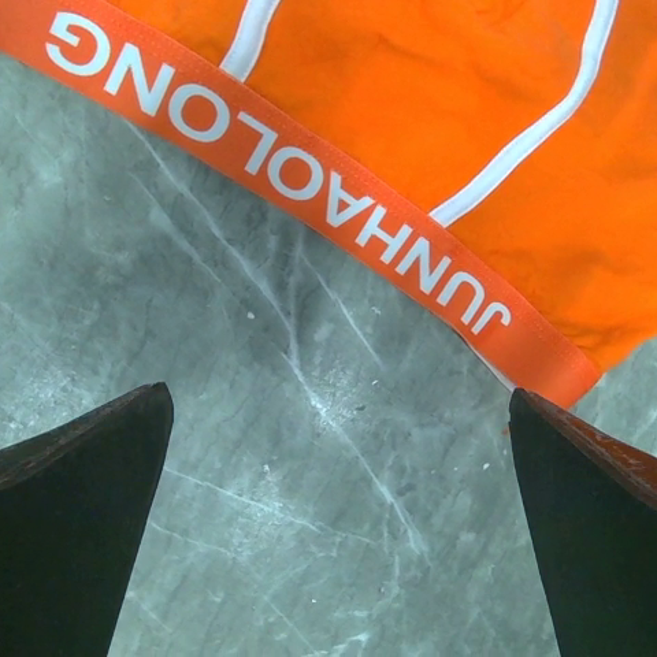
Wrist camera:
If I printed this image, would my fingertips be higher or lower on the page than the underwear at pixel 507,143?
Lower.
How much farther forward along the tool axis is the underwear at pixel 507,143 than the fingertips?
12.7 centimeters.
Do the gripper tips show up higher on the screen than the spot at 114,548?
Yes.
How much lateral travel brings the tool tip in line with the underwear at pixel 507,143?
6.3 centimeters right.
